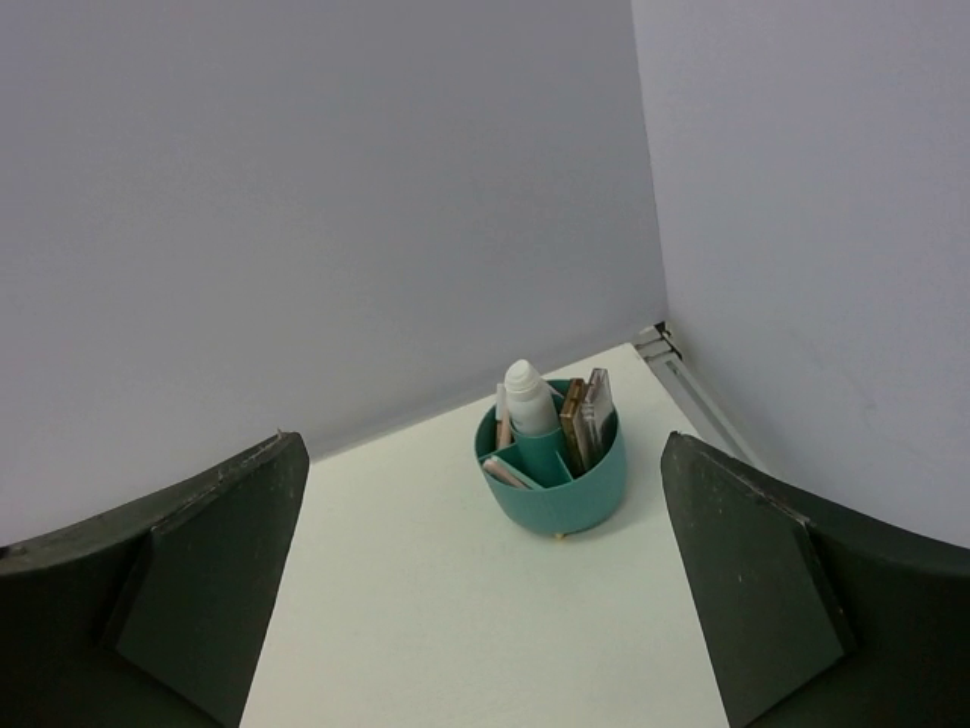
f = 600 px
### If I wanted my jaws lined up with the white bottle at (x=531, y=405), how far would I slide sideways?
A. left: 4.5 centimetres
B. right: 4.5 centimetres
B

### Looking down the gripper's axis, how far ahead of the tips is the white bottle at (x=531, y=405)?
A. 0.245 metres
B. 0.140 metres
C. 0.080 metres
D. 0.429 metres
A

